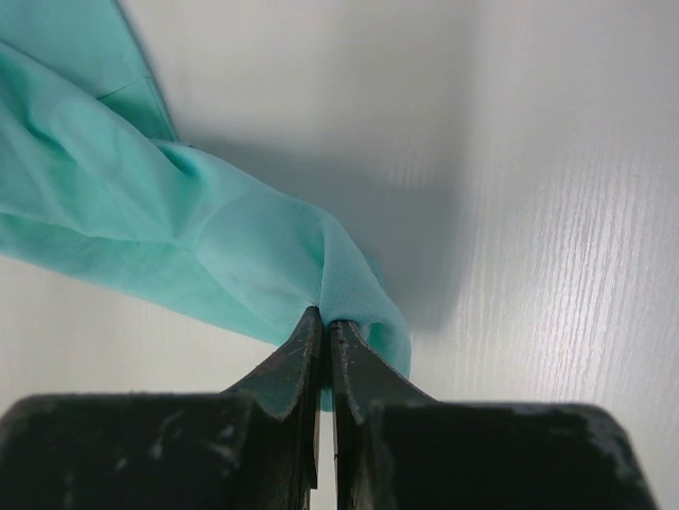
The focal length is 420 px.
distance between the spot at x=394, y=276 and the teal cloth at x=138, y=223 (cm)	16.6
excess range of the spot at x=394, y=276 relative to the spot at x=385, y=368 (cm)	17.1
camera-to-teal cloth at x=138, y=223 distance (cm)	26.4
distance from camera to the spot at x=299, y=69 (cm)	25.5
